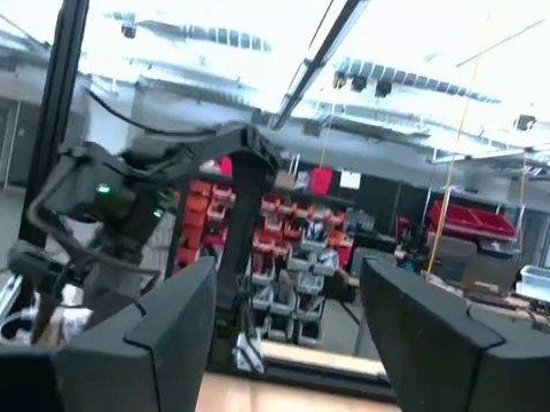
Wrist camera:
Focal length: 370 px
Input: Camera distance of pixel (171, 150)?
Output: around 41.7 cm
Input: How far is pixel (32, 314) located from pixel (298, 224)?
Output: around 183.1 cm
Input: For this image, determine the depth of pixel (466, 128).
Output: around 484.1 cm
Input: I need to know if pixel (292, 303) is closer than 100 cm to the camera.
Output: nope
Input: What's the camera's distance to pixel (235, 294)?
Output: around 63.4 cm
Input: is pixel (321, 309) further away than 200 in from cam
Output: nope
